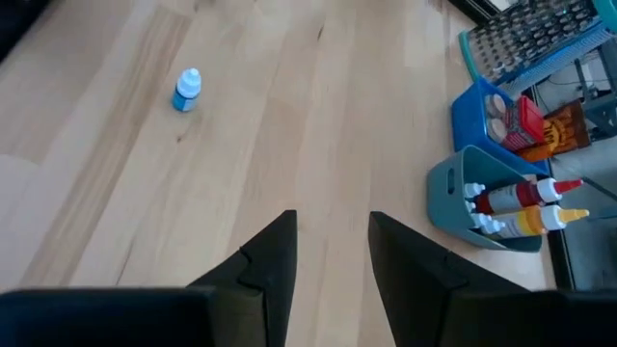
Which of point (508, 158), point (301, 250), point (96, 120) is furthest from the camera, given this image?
point (508, 158)

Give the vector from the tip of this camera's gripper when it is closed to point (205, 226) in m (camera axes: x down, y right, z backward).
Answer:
(0.026, -0.093, -0.145)

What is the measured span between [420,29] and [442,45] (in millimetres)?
52

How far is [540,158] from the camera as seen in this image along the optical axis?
0.446 m

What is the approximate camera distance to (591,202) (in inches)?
106.07

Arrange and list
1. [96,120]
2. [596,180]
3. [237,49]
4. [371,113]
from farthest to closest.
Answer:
[596,180] > [371,113] > [237,49] > [96,120]

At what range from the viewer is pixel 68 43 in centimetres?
24.6

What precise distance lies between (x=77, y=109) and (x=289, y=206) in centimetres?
18.7

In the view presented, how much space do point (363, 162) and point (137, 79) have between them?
24.2 cm

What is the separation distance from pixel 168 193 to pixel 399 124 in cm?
30.0

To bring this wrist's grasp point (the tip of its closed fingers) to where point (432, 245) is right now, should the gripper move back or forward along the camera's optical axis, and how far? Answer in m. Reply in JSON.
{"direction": "back", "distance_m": 0.031}

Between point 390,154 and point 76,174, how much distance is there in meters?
0.318

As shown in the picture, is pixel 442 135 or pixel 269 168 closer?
pixel 269 168

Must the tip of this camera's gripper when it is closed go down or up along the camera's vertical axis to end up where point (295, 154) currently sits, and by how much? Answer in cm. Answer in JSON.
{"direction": "up", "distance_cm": 3.5}

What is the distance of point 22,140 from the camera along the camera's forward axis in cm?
21.2

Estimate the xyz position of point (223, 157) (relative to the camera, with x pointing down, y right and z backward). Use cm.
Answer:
(-1.2, -7.5, -28.0)

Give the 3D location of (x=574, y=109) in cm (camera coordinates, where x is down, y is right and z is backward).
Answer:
(-8.7, 37.4, -43.5)

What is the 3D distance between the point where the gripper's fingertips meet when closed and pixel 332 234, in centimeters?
20.8

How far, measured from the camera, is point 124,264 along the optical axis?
8.61 inches

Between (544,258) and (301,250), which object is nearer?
(301,250)

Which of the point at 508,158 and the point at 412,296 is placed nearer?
the point at 412,296

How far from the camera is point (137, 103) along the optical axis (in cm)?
25.7

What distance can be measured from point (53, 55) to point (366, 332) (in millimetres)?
354

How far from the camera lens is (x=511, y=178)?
423mm

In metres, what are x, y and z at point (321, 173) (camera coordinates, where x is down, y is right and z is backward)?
(0.002, 0.015, -0.329)

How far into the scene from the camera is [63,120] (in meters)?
0.227

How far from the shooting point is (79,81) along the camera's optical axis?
9.48 inches
